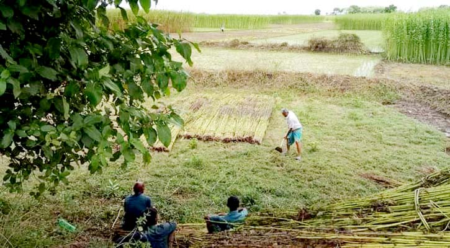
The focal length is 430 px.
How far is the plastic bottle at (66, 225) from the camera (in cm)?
489.5
